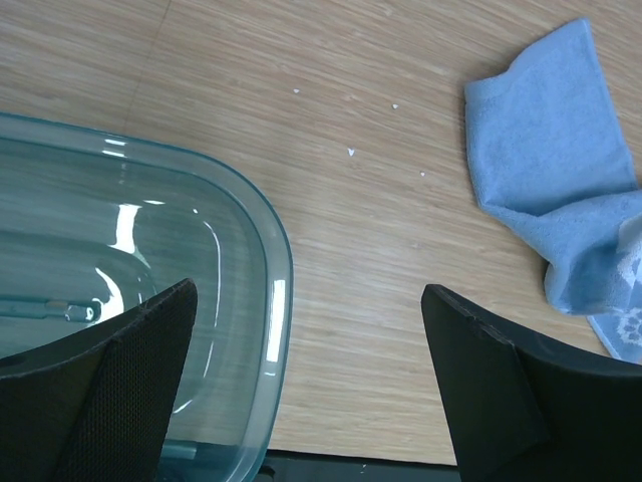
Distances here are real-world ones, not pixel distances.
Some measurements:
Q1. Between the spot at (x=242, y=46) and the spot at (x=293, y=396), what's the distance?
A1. 28.4 cm or so.

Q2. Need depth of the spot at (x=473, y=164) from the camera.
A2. I'd estimate 33.8 cm.

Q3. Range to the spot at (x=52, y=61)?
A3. Somewhere near 26.2 cm.

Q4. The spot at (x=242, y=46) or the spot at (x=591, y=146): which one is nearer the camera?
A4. The spot at (x=242, y=46) is nearer the lens.

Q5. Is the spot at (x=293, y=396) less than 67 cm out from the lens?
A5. yes

